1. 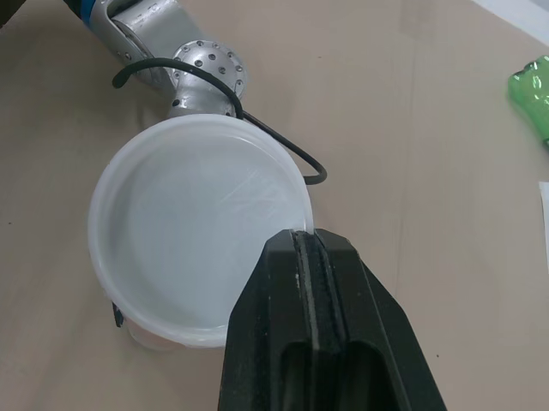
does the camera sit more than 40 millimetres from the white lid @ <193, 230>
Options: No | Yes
Yes

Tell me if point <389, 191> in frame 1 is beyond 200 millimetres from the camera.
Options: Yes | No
Yes

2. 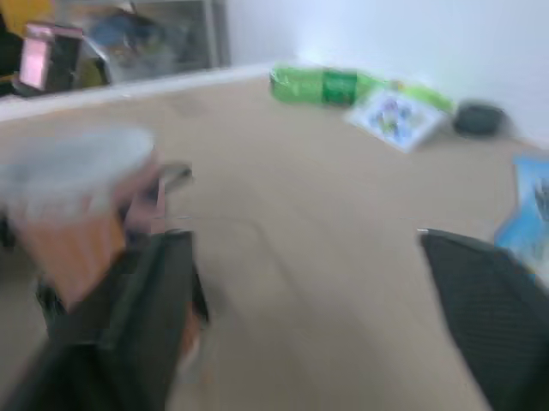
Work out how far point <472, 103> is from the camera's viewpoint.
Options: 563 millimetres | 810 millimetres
563 millimetres

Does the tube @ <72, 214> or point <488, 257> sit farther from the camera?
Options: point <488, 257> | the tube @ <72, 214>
the tube @ <72, 214>

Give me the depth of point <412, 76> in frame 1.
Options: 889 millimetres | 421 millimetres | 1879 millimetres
421 millimetres

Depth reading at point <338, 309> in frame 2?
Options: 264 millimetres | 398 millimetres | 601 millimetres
264 millimetres

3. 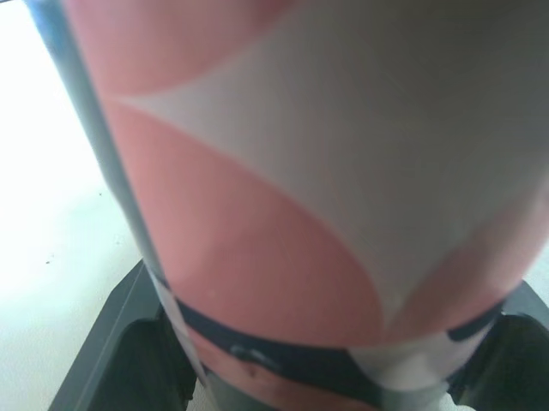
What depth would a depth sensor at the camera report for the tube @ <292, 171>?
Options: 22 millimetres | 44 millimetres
44 millimetres

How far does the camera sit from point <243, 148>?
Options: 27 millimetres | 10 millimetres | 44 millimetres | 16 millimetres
44 millimetres

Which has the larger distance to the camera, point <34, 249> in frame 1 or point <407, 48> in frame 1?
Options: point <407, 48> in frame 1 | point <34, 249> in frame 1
point <407, 48> in frame 1

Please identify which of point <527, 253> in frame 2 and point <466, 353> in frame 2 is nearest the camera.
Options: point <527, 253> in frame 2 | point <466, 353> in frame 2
point <466, 353> in frame 2

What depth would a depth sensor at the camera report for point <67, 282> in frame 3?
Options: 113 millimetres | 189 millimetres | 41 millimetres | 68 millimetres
113 millimetres

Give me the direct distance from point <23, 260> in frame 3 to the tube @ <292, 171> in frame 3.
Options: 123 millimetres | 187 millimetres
123 millimetres

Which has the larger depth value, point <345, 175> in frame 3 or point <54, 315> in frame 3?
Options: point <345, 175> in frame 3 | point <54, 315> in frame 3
point <54, 315> in frame 3

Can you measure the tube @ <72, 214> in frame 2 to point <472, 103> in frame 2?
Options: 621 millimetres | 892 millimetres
621 millimetres

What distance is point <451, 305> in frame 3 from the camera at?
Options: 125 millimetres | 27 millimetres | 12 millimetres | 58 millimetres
58 millimetres

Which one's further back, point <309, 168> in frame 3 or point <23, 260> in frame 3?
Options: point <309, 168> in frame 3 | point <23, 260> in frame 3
point <23, 260> in frame 3

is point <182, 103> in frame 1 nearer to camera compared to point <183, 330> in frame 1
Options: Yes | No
No

